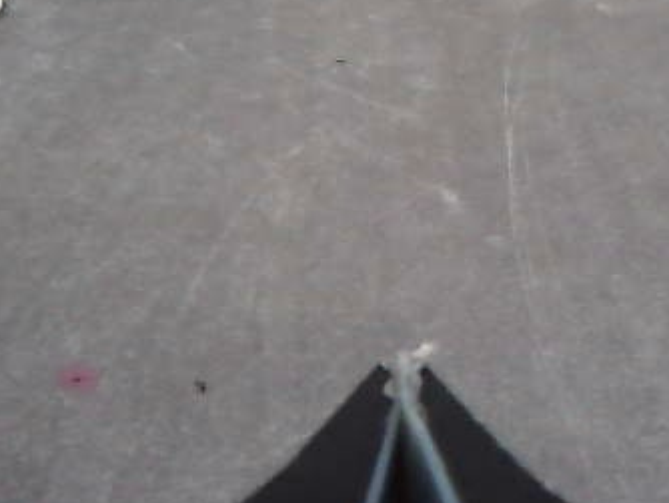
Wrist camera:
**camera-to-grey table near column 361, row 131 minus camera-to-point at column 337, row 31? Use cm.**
-9.4 centimetres

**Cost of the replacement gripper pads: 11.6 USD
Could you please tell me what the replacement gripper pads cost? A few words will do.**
11.6 USD

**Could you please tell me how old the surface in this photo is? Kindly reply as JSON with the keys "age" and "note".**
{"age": null, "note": "The age of the surface can't be told from the photo."}

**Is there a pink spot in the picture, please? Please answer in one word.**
Yes

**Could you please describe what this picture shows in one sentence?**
A flat, scuffed grey surface has a small pink spot and a few dark specks on it, with a dark, pointed gripper with lighter edges reaching in from the bottom.

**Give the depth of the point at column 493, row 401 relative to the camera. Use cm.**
29.5 centimetres

